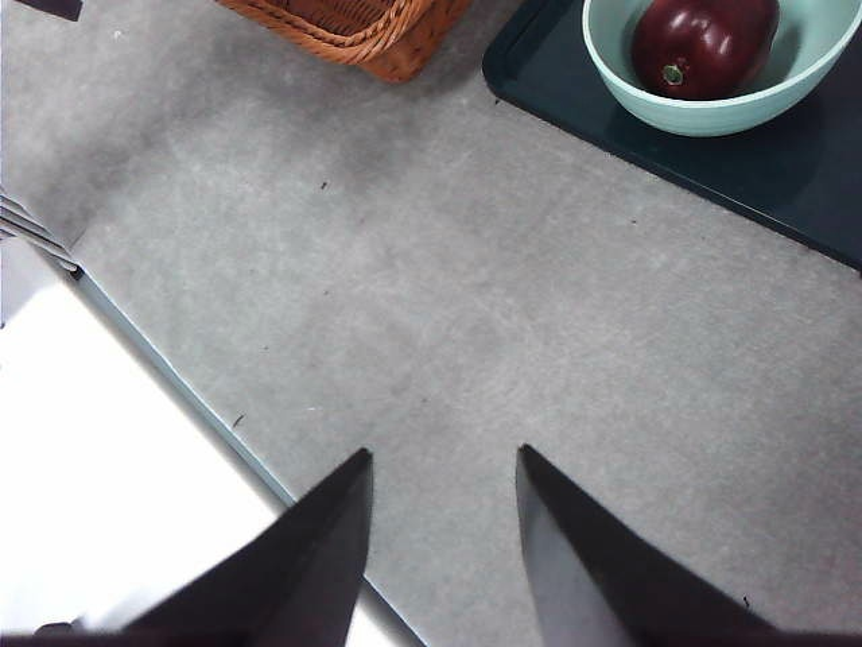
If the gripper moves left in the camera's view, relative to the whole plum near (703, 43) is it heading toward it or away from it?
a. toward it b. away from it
b.

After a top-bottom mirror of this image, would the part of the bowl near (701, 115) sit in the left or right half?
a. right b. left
a.

